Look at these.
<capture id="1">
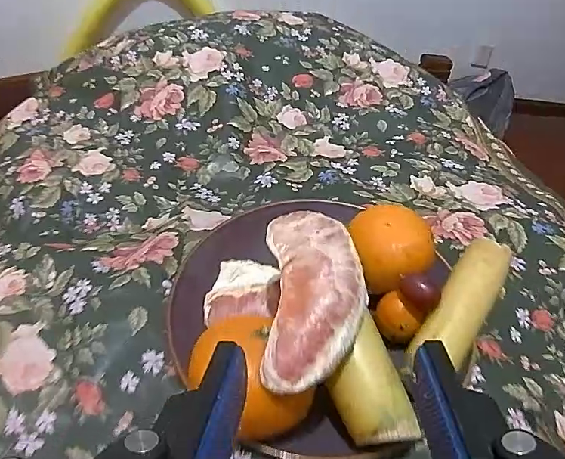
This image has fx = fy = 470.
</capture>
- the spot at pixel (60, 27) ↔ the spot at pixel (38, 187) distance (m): 1.10
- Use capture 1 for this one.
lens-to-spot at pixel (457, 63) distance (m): 1.65
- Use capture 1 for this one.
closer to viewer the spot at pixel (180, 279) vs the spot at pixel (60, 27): spot at pixel (180, 279)
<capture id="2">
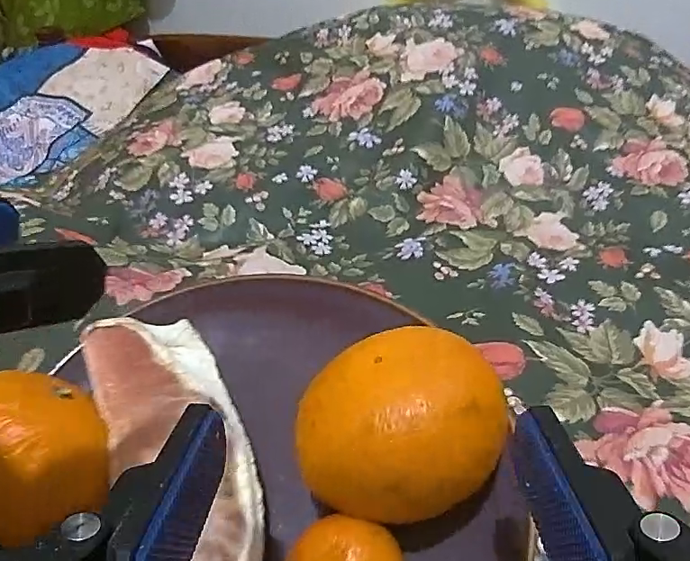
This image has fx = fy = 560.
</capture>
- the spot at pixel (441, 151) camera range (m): 0.39
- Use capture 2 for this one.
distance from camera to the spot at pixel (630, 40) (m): 0.47
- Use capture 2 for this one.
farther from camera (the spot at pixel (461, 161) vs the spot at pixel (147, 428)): spot at pixel (461, 161)
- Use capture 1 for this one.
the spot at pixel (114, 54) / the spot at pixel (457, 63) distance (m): 1.46
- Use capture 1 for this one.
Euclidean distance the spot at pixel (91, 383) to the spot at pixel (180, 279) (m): 0.09
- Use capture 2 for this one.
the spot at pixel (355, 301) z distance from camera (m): 0.21
